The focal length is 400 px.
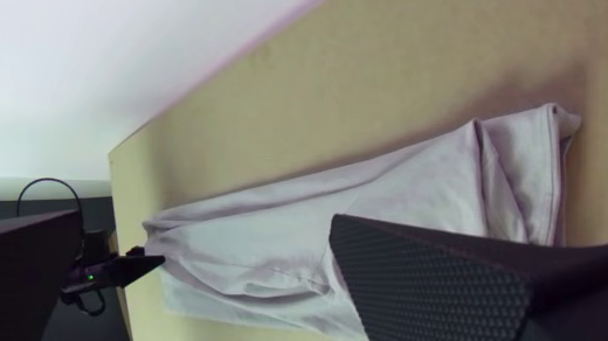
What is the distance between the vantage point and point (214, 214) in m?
0.58

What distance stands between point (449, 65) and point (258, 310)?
1.236 ft

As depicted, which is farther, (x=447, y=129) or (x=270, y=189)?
(x=270, y=189)

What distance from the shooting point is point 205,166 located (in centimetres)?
59.1

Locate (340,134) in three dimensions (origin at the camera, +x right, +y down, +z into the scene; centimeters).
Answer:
(3.8, -3.6, 41.1)

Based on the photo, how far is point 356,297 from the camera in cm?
10.2

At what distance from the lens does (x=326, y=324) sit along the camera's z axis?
1.416ft

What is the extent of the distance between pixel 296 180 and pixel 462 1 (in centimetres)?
26.0

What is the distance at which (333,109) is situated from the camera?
41.4 centimetres

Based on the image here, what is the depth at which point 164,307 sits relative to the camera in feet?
2.36

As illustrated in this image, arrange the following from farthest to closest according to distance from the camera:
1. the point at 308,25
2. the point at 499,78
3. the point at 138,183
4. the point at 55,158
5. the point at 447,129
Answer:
the point at 55,158 → the point at 138,183 → the point at 308,25 → the point at 447,129 → the point at 499,78

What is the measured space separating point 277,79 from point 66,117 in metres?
0.43

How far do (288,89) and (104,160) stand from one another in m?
0.74

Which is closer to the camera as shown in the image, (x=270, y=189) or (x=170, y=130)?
(x=270, y=189)

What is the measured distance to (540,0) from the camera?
25.3 centimetres

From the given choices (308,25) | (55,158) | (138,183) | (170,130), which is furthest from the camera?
(55,158)

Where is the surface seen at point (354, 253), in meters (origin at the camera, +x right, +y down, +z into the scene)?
(0.014, 0.021, 0.102)

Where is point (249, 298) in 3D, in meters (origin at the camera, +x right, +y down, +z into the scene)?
(-0.067, 0.176, 0.528)

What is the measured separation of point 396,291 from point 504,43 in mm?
273

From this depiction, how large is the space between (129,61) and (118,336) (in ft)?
5.41

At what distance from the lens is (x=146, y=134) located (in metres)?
0.73

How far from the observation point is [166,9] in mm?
389

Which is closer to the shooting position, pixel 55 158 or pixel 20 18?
pixel 20 18
